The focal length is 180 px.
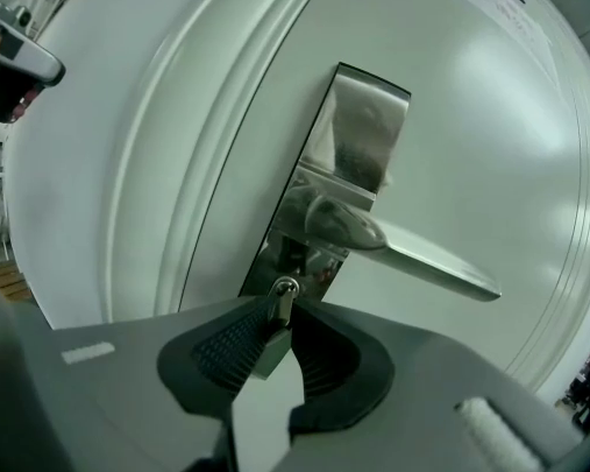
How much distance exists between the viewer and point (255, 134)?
0.121 metres

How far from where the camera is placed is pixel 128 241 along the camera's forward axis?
0.452ft

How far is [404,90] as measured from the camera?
0.106 m

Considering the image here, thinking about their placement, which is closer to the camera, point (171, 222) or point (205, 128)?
point (205, 128)

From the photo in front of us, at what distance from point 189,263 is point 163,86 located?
170 mm

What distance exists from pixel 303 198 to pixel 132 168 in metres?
0.160

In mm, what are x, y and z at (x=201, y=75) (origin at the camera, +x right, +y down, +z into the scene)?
(-79, -138, 102)

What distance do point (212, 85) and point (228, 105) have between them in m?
0.027

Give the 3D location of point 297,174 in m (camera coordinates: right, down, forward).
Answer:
(0.002, -0.043, 0.119)

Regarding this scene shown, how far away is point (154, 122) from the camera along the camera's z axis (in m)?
0.106

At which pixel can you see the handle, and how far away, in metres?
(416, 258), 0.138 metres

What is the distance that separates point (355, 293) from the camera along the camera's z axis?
0.488ft

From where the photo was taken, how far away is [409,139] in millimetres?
116

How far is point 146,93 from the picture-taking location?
0.094m

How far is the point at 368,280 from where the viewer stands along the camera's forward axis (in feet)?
0.478

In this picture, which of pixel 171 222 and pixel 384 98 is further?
pixel 171 222

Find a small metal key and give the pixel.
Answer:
(284, 293)

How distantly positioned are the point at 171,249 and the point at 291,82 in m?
0.186
